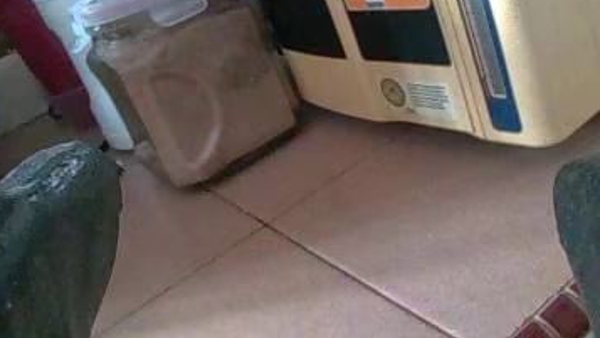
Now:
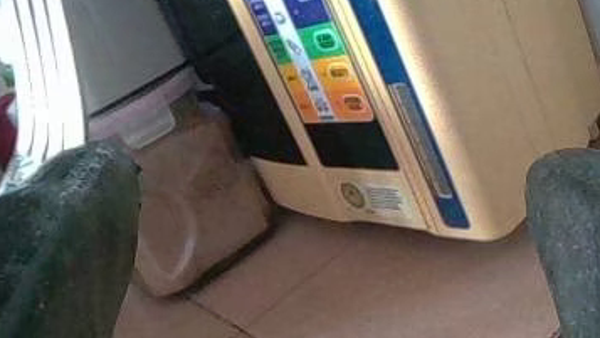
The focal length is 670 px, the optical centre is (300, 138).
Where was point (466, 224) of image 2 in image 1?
[518, 128]
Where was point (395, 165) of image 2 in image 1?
[447, 60]
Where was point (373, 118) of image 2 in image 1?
[429, 6]
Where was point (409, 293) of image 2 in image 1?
[447, 197]
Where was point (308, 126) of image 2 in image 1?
[352, 14]
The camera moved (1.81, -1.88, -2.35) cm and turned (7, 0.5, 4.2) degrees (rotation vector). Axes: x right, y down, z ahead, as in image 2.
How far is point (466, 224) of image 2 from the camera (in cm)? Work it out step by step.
In image 1: (518, 128)
Lens distortion: small
Corrected for the turn = (518, 128) rotated by (-7, -0.5, -4.2) degrees = (514, 194)
Shift in x = 514 - 466 = 48 px
Pixels from centre = 514 - 300 = 214 px
Depth = (focal length × move right - pixels from centre × move ahead) / shift = (670 × 1.81 - 214 × (-2.35)) / 48 = (1212.7 - (-502.9)) / 48 = 1715.6 / 48 = 35.7 cm
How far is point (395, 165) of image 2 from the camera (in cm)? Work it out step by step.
In image 1: (447, 60)
Lens distortion: small
Corrected for the turn = (447, 60) rotated by (-7, -0.5, -4.2) degrees = (437, 132)
Shift in x = 437 - 395 = 42 px
Pixels from centre = 437 - 300 = 137 px
Depth = (focal length × move right - pixels from centre × move ahead) / shift = (670 × 1.81 - 137 × (-2.35)) / 42 = (1212.7 - (-321.95)) / 42 = 1534.65 / 42 = 36.5 cm
